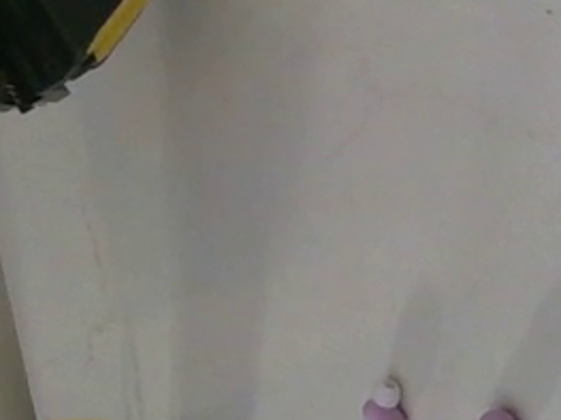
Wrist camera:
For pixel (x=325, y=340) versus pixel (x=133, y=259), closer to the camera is pixel (x=325, y=340).
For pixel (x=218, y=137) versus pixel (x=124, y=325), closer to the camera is pixel (x=218, y=137).
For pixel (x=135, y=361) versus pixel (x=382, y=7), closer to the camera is pixel (x=382, y=7).
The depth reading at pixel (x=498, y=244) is 30.4 cm.
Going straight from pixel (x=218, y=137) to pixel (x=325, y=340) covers 11.7 cm.
